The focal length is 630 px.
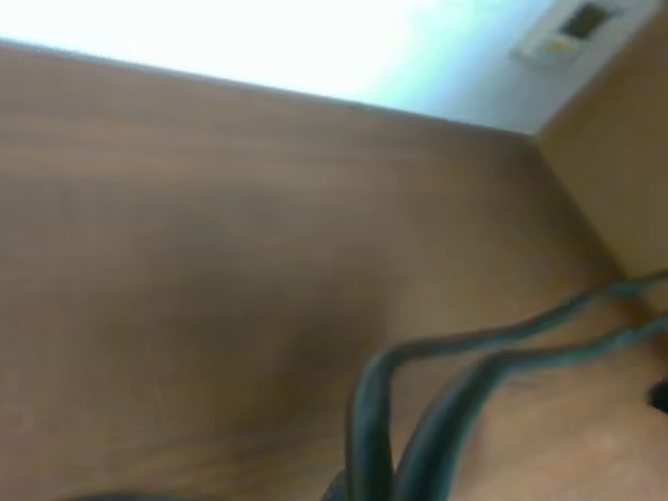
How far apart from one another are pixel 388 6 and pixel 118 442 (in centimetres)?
53.7

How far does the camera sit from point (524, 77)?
942 mm

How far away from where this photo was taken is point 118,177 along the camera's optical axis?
1.715ft

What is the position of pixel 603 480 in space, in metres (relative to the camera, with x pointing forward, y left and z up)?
(0.620, -0.284, -0.242)

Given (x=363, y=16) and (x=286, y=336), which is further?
(x=363, y=16)

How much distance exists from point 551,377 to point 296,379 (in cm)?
33.8

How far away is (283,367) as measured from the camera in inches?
19.36

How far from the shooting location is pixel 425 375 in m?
0.57

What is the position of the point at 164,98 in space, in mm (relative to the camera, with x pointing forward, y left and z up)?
(617, 160, 144)

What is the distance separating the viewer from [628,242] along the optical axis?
0.98 m

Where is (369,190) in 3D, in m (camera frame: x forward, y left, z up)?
(0.715, -0.042, 0.067)

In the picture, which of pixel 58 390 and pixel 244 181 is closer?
pixel 58 390

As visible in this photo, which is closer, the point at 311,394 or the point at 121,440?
the point at 121,440

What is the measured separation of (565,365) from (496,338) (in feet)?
0.38

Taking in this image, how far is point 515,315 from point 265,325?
34.3cm

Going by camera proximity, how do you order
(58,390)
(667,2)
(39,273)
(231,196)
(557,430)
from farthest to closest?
(667,2), (557,430), (231,196), (39,273), (58,390)

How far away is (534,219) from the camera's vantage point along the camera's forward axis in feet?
2.99

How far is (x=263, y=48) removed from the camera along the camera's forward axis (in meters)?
0.68

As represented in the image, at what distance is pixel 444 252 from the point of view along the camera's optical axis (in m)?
0.72

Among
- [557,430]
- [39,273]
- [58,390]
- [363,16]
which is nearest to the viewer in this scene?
[58,390]

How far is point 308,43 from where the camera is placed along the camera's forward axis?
27.42 inches

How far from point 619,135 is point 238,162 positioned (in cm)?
68.3

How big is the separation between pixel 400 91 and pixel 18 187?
0.51m
